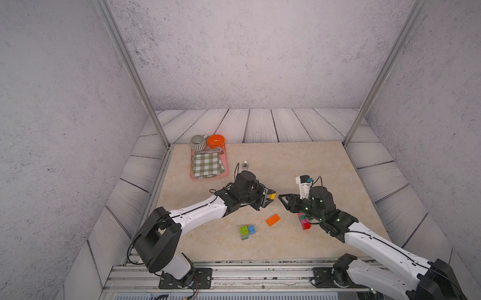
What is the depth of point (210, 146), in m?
1.17
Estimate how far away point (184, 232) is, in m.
0.48
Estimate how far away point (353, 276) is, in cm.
61.4
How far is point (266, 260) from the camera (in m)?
0.82
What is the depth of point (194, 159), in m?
1.14
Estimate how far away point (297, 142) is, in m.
1.27
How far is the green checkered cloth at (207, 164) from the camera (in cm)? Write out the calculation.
Real span: about 18.1 cm
Edges: (192, 167), (222, 161)
Apparent span = sqrt((222 - 192)^2 + (167 - 161)^2) = 31 px
Focal length: about 190 px
Distance from the camera = focal length * real span / apparent span = 190 * 18.1 / 31 = 110.9 cm
